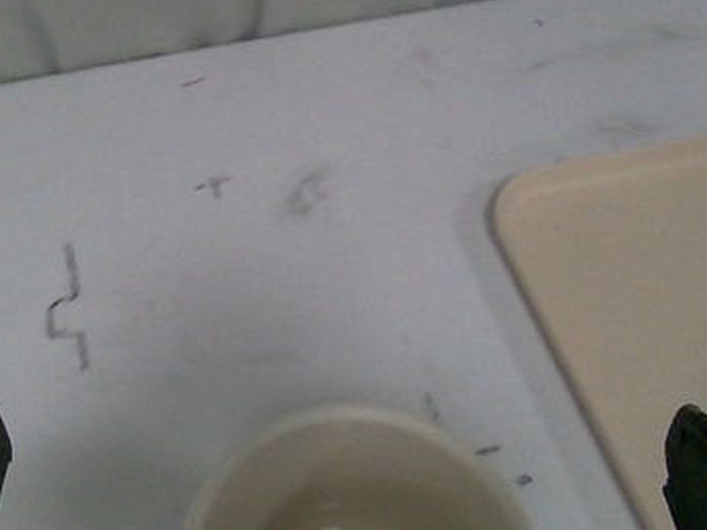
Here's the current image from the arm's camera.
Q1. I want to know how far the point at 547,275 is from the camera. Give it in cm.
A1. 38.2 cm.

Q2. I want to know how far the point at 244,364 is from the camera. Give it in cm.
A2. 34.6 cm.

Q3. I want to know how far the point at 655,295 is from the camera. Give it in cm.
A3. 37.7 cm.

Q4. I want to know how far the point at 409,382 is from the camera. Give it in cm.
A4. 34.5 cm.

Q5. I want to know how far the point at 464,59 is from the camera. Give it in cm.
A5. 47.6 cm.

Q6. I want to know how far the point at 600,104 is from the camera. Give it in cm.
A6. 45.7 cm.

